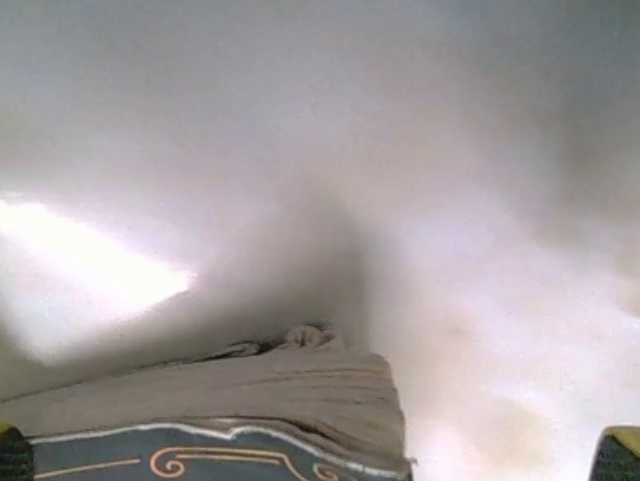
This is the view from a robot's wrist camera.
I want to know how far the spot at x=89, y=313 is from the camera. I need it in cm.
9.4 centimeters

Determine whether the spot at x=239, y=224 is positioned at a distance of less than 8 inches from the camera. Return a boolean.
true

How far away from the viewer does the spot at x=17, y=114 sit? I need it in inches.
2.9 inches

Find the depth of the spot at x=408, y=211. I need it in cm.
10.1 centimeters

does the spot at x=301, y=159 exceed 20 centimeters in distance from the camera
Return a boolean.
false

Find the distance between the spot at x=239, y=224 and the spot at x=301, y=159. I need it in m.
0.013 meters

